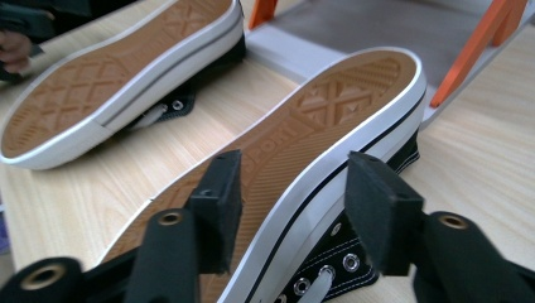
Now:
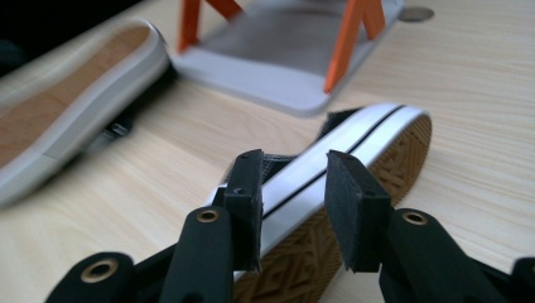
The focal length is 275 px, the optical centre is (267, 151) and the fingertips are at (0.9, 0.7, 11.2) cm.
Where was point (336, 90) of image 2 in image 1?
[444, 105]
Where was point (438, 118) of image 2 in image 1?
out of view
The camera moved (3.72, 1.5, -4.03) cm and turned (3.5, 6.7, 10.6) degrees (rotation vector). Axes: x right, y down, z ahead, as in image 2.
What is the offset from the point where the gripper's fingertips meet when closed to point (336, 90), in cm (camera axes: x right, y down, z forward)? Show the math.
Match in image 1: (444, 105)
Lens distortion: small
With the camera's turn undone = (444, 105) rotated by (-3.5, -6.7, -10.6) degrees = (391, 98)
Parallax in x = 391 - 336 = 55 px
Pixels from centre = 391 - 267 = 124 px
Depth = (focal length * move right - pixels from centre * move ahead) / parallax = (275 * 3.72 - 124 * (-4.03)) / 55 = (1023 - (-499.72)) / 55 = 1522.72 / 55 = 27.7 cm
Right of the camera = (x - centre x) * depth / focal length = (336 - 267) * 27.7 / 275 = 7.0 cm
Down from the camera = (y - centre y) * depth / focal length = (90 - 151) * 27.7 / 275 = -6.1 cm
From the fingertips = (right, down, depth) - fingertips = (7.0, -6.1, 27.7) - (0.9, 0.7, 11.2) = (6.1, -6.8, 16.5) cm
Would closing now pinch that exact spot? no
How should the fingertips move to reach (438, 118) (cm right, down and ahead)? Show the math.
Match in image 1: out of view, so can't triangulate
Depth by eye ~ 24.0 cm
Right of the camera ~ 15.1 cm
Down from the camera ~ -2.9 cm
From the fingertips = (right, down, depth) - fingertips = (15.1, -2.9, 24.0) - (0.9, 0.7, 11.2) = (14.2, -3.6, 12.8) cm
Would closing now pinch that exact spot? no
